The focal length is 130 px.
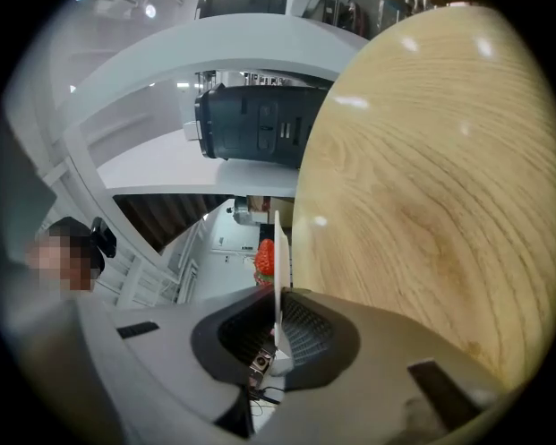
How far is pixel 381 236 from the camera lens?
110mm

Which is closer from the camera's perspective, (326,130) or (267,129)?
(326,130)

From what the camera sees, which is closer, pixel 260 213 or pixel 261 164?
pixel 261 164

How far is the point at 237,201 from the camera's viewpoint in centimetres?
212.7

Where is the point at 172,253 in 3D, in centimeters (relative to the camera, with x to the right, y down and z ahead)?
(-203.2, 61.5, 220.8)

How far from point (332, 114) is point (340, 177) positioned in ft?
0.409

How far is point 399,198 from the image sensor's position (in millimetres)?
90

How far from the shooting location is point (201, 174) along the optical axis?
1.026 m

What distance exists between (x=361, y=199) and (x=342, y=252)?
77mm

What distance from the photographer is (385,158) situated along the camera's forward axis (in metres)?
0.102

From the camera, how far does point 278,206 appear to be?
1.097 m

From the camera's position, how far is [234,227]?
3.906 meters

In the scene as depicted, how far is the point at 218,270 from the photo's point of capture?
308.6 cm

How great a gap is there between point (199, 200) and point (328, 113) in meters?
2.633

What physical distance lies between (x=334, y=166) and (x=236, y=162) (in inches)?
47.65

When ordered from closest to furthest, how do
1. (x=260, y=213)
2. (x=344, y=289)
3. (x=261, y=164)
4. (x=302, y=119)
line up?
1. (x=344, y=289)
2. (x=302, y=119)
3. (x=261, y=164)
4. (x=260, y=213)

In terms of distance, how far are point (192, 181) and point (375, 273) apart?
1.199 metres

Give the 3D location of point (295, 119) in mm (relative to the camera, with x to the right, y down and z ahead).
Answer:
(114, -652, 733)

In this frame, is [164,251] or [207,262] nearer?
[164,251]

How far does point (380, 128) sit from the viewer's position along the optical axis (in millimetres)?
102

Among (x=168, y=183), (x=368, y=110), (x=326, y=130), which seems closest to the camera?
(x=368, y=110)

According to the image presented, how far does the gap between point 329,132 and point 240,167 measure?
3.505 feet

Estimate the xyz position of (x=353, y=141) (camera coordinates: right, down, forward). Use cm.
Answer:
(9.8, -10.5, 14.7)
